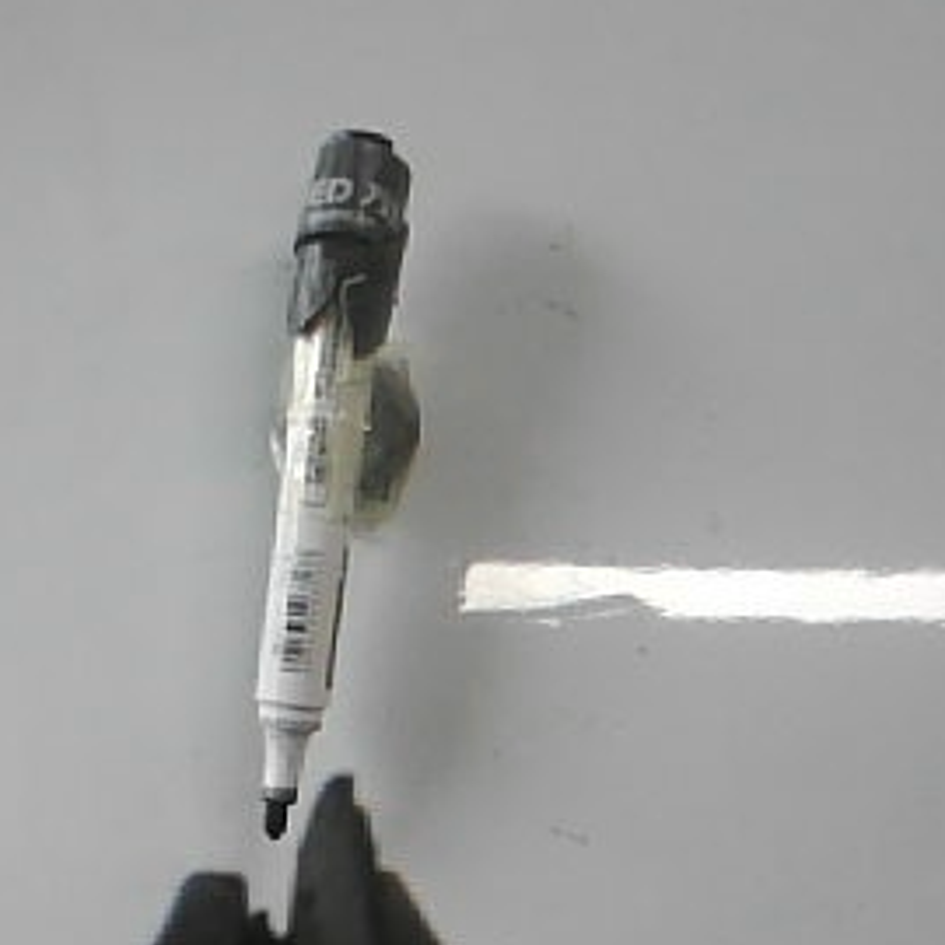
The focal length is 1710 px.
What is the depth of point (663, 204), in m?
0.363
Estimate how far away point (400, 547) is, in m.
0.356
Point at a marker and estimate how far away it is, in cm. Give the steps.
Position in the image: (355, 197)
Opposite edges: (262, 772), (368, 133)
Size in pixels = √((368 − 262)² + (772 − 133)²) = 648 px
Actual size ≈ 11.6 cm
Distance = focal length × actual size ÷ size in pixels = 1710 × 11.6 ÷ 648 = 30.6 cm
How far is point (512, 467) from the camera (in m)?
0.357
